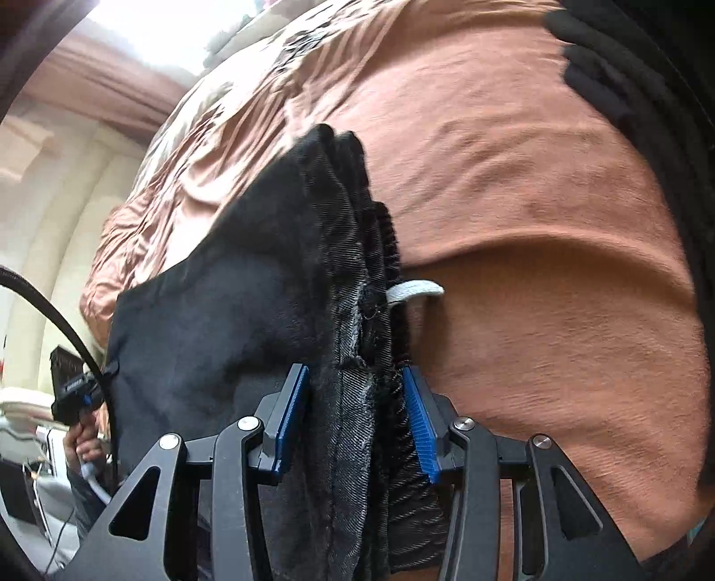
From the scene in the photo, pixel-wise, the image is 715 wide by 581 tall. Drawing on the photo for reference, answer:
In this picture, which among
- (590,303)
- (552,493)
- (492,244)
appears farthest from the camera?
(492,244)

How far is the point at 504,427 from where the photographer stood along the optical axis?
0.394 feet

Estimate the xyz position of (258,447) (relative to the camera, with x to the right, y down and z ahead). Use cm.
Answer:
(-2.8, 4.5, 7.1)

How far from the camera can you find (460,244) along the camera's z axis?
0.16m

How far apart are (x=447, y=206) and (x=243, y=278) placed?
0.447ft

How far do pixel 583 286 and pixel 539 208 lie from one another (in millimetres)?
54

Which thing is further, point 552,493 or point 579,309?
point 579,309

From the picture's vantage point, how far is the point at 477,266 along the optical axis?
155mm

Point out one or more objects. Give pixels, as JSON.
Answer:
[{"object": "black cable", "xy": [62, 325]}, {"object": "white drawstring", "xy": [413, 290]}]

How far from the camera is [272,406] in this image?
0.290 feet

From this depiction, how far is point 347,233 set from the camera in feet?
0.41

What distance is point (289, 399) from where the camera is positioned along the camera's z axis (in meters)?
0.09

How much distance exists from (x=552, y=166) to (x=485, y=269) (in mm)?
88

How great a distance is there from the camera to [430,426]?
0.08m

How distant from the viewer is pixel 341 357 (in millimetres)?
112

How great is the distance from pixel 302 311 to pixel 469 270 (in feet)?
0.33

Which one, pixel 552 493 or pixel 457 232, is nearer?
pixel 552 493

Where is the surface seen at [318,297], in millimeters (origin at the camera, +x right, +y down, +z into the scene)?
(-16, 0, 124)
